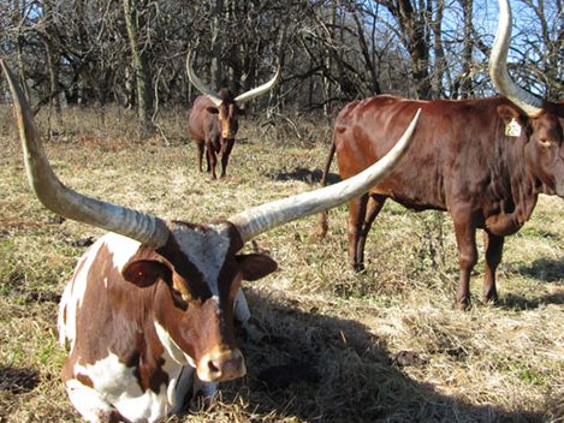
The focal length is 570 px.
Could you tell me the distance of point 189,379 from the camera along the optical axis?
2892 millimetres

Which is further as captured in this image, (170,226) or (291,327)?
(291,327)

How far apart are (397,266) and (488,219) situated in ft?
3.11

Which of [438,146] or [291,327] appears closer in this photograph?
[291,327]

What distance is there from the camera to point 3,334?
3.62 meters

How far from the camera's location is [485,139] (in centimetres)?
437

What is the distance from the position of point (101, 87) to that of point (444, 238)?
15.8 metres

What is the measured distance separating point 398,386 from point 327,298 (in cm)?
132

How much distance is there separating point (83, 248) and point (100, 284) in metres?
2.51

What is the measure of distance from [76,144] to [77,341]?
11.2 meters

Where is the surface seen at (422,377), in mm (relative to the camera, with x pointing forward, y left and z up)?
(3356, -829, -980)

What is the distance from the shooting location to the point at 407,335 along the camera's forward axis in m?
3.77

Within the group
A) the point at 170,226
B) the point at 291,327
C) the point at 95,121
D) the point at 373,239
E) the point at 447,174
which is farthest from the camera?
the point at 95,121

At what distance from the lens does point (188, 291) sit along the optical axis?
227 centimetres

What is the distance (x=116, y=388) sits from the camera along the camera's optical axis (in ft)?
8.73

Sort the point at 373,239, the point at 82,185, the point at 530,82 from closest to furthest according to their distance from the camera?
the point at 373,239 < the point at 82,185 < the point at 530,82

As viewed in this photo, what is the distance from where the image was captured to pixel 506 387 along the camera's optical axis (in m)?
3.17

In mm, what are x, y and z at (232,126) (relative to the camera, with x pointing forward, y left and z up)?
(9815, 836, 1446)

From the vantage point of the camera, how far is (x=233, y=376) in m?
2.13

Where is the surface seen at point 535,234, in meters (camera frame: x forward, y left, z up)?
(6.56, -2.96, -0.27)

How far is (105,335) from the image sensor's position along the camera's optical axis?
2.69 metres

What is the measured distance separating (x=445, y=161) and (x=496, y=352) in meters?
1.58
